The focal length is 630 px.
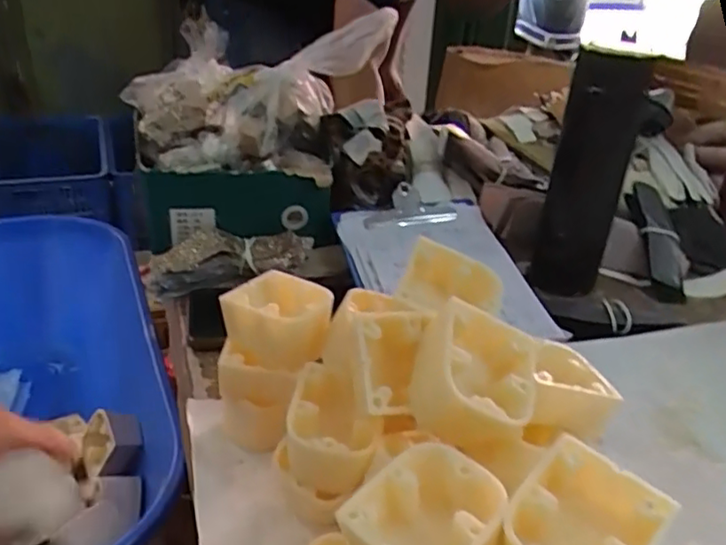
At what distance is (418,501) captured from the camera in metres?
0.259

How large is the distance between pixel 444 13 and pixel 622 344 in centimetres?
253.1

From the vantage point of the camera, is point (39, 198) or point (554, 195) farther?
point (39, 198)

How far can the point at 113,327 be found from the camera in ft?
2.760

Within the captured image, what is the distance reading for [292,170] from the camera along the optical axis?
0.594 meters

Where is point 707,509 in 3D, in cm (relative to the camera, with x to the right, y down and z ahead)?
(21.2, 14.6, 38.6)

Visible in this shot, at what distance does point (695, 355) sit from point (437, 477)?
0.353m

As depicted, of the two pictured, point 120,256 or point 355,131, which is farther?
point 120,256

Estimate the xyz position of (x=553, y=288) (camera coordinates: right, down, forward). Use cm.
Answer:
(18.7, 1.5, 61.9)

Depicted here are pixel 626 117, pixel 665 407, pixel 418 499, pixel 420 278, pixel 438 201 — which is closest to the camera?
pixel 418 499

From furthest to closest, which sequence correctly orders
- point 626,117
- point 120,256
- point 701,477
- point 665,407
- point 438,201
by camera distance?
point 120,256, point 438,201, point 626,117, point 665,407, point 701,477

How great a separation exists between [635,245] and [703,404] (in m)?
0.231

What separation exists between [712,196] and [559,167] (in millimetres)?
310

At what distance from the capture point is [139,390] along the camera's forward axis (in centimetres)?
84.8

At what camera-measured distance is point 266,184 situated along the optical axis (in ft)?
1.886

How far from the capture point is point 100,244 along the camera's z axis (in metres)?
0.827

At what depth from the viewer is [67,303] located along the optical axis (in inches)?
33.02

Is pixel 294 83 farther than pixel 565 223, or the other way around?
pixel 294 83

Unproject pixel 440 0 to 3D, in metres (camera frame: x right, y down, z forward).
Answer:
(0.328, -1.148, 2.651)

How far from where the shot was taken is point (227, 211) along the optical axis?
0.580 meters

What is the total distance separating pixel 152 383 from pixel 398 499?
0.662 meters

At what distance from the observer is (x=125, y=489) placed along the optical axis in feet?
1.878

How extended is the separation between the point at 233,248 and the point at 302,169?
10.3 cm
